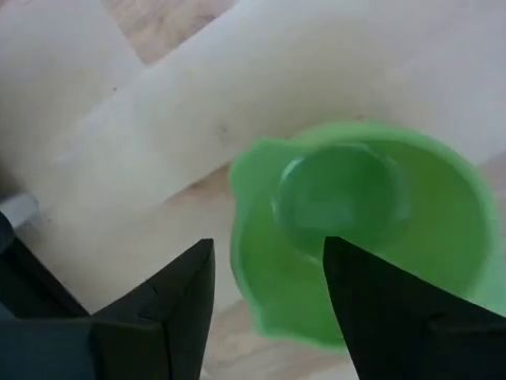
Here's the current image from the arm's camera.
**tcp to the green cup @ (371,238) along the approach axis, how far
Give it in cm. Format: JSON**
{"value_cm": 1.5}

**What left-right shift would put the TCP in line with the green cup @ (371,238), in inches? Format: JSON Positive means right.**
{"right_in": 1.5}

